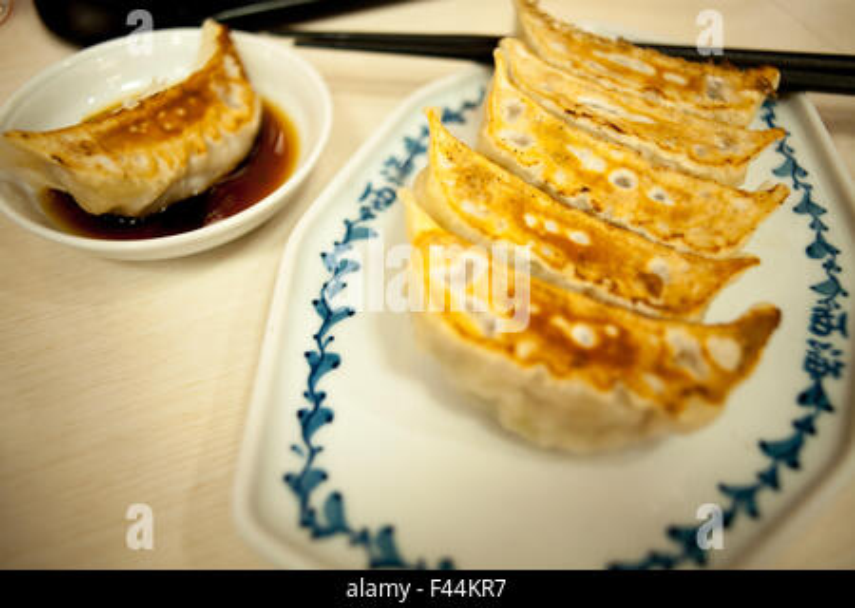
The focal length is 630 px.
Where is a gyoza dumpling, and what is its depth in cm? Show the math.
Position in the image: (572, 350)
Edge pixels: (409, 289), (724, 399)
Size in pixels = sqrt((724 - 409)^2 + (399 - 289)^2) = 334 px
Actual size: about 8.0 cm
Distance = focal length * actual size / size in pixels = 630 * 8.0 / 334 = 15.1 cm
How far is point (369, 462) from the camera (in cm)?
15.7
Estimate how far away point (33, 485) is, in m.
0.159
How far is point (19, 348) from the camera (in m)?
0.184
